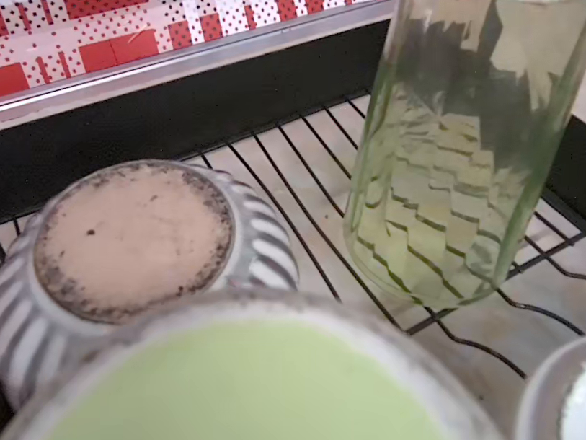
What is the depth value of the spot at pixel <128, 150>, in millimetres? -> 252
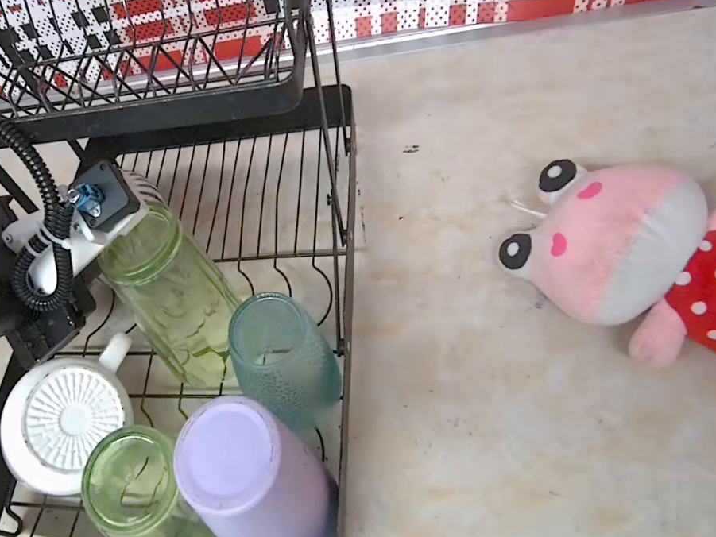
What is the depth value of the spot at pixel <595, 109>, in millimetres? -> 580
